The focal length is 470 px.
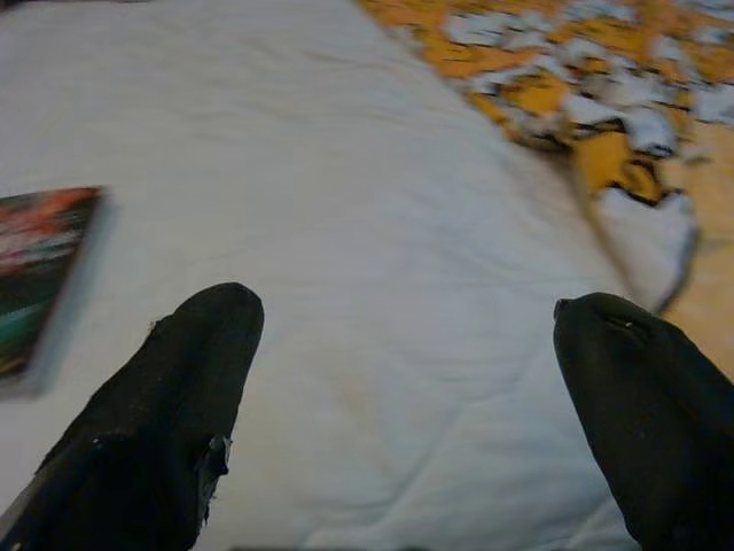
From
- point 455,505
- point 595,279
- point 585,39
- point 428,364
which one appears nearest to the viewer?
point 455,505

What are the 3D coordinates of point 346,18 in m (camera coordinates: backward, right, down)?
(-0.867, -0.042, -0.474)

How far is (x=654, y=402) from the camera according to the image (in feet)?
0.229

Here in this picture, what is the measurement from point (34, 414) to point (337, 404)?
0.584 ft

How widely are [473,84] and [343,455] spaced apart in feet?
1.677

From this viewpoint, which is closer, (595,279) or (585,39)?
(595,279)

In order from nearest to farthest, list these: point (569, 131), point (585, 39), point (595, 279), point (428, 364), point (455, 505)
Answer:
point (455, 505) < point (428, 364) < point (595, 279) < point (569, 131) < point (585, 39)

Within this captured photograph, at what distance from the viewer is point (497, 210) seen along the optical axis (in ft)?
1.396

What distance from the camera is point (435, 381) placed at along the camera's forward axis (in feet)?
0.994

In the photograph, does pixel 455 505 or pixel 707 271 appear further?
pixel 707 271

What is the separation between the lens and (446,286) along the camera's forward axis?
1.171 ft

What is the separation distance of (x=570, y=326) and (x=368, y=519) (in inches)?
8.48

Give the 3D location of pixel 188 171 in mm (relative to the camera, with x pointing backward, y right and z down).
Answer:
(-479, -184, -106)

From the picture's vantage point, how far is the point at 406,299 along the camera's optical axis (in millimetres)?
347

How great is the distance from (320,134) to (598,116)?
0.285 metres

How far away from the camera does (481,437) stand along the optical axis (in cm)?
28.6

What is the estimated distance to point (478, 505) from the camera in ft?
0.900

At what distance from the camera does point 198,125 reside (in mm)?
557

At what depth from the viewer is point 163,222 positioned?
0.415m

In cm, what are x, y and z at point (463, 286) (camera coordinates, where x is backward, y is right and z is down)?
(-35.7, 7.1, 0.8)

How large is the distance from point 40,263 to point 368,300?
0.246 meters

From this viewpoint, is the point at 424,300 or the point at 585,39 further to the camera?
the point at 585,39

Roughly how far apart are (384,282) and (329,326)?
0.190 ft
